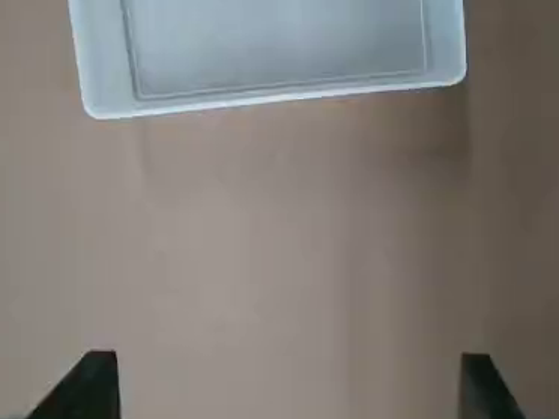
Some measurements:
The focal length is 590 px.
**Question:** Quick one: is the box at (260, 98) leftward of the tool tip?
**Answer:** Yep.

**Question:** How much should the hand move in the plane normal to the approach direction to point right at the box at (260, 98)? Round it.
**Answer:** Left by 5 cm; up by 7 cm.

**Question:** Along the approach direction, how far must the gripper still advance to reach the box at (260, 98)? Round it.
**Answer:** Approximately 35 cm.

